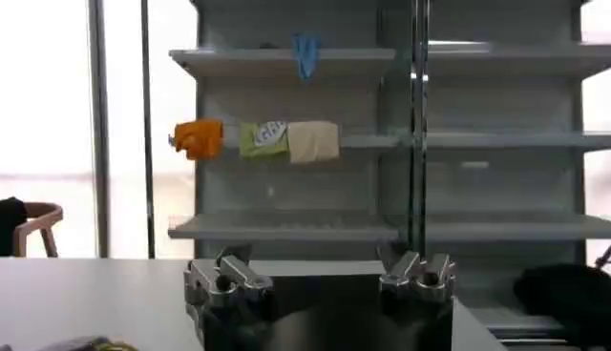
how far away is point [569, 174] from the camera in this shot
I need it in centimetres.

Approximately 155.1 centimetres.

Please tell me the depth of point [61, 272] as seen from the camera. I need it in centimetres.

Its depth is about 61.8 centimetres.

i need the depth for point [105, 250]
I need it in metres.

Depth: 1.885 metres.

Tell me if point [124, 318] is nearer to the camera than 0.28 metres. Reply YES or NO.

NO.

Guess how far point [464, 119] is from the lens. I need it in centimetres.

Looks like 156.3 centimetres.

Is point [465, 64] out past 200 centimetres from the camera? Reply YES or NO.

NO.

